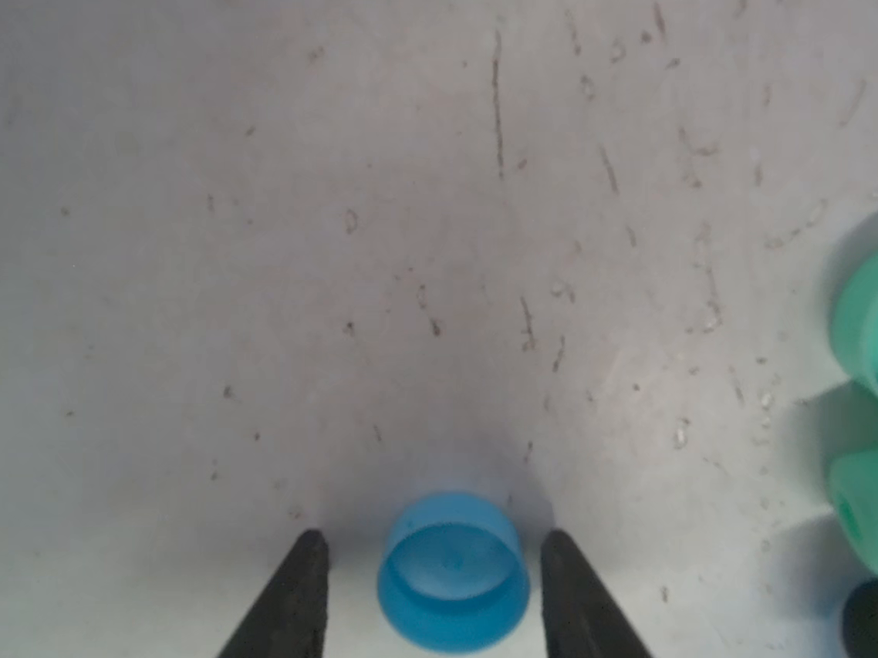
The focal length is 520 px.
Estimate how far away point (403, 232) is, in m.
0.084
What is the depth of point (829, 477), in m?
0.088
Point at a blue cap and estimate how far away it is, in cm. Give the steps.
Position in the image: (455, 580)
Edges: (454, 493), (454, 652)
Apparent size = 652 − 493 = 159 px
True size ≈ 2.8 cm
Depth = focal length × true size / apparent size = 520 × 2.8 / 159 = 9.2 cm
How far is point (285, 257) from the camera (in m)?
0.086
